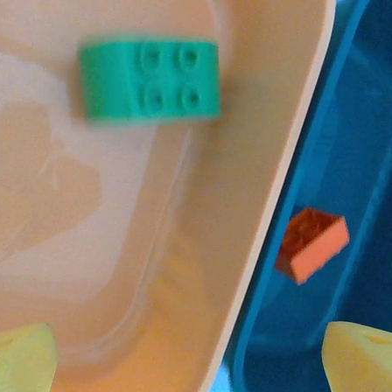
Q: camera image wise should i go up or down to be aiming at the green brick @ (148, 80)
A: Up in the wrist-cam view.
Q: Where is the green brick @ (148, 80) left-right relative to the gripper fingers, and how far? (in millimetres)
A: That's 15 millimeters to the left.
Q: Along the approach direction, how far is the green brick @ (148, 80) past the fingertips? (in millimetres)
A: 71 millimeters from the fingertips.
